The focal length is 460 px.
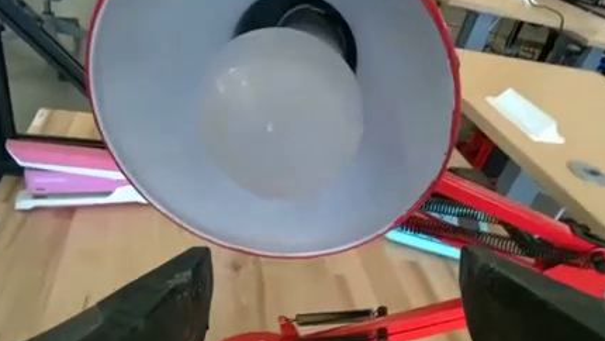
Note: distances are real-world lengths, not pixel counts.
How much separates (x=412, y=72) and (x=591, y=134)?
103.8cm

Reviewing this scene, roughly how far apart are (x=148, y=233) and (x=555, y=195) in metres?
0.658

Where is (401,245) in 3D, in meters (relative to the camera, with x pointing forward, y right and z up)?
(0.650, 0.143, -0.109)

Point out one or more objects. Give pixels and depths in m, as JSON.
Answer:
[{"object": "white lightbulb", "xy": [275, 110], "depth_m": 0.154}]

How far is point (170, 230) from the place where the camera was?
579 millimetres

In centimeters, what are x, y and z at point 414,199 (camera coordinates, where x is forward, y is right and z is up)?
(16.4, 4.0, -1.1)

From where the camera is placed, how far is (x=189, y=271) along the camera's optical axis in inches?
3.40

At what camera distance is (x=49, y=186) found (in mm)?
560

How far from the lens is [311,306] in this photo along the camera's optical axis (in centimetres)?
51.5

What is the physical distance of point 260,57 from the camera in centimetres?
15.5

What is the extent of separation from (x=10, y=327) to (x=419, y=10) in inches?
18.03

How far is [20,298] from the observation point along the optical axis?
0.445 meters

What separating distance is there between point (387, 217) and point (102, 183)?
0.501m

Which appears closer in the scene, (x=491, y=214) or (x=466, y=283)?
(x=466, y=283)

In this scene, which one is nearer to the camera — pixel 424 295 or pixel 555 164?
pixel 424 295

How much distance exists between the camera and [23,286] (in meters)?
0.457

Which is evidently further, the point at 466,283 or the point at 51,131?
the point at 51,131

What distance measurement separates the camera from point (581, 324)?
67 mm
